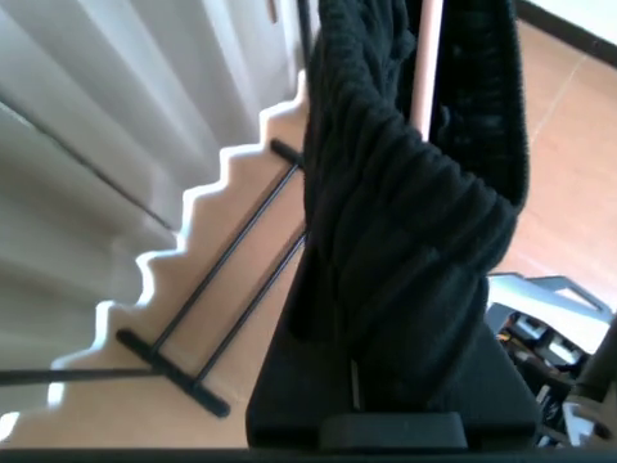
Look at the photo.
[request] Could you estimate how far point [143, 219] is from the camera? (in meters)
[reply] Approx. 1.158 meters.
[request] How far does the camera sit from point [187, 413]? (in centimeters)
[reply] Approx. 123.1 centimeters.
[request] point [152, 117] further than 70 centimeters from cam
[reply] Yes.
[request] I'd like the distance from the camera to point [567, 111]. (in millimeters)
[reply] Approx. 1445 millimeters.
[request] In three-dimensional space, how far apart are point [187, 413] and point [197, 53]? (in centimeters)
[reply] Approx. 97.3 centimeters.
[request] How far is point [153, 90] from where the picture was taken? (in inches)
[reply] Approx. 35.8 inches.
